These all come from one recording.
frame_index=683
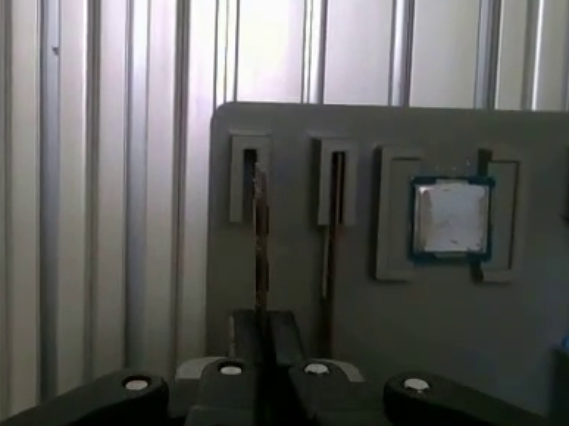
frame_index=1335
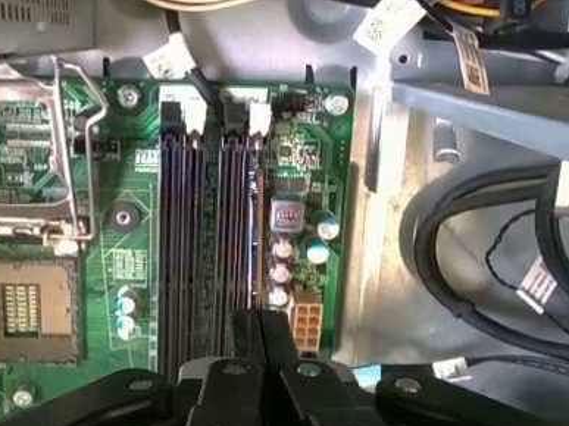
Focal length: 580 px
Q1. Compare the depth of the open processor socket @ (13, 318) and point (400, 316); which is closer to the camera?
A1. The open processor socket @ (13, 318).

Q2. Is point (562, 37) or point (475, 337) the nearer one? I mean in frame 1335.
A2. Point (562, 37).

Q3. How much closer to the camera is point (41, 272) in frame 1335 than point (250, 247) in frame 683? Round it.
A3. 6 centimetres.

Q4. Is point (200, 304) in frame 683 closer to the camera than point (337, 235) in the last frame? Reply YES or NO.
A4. NO.

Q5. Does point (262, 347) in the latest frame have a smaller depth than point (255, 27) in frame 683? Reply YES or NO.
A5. YES.

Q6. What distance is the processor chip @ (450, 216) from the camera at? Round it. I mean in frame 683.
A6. 25 centimetres.

